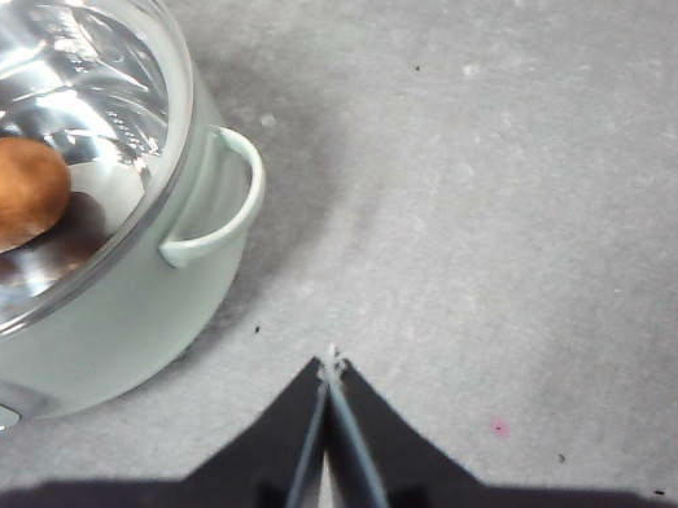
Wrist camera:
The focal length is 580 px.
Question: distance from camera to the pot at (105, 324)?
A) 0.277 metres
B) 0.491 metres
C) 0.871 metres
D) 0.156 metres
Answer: A) 0.277 metres

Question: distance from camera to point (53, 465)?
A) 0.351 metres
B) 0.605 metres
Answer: A) 0.351 metres

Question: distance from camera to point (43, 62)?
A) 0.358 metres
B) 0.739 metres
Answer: A) 0.358 metres

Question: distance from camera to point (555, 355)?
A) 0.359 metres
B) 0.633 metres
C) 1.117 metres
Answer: A) 0.359 metres

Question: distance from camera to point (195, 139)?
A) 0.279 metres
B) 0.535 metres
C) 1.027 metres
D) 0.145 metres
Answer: A) 0.279 metres

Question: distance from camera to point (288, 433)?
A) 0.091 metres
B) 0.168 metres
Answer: A) 0.091 metres

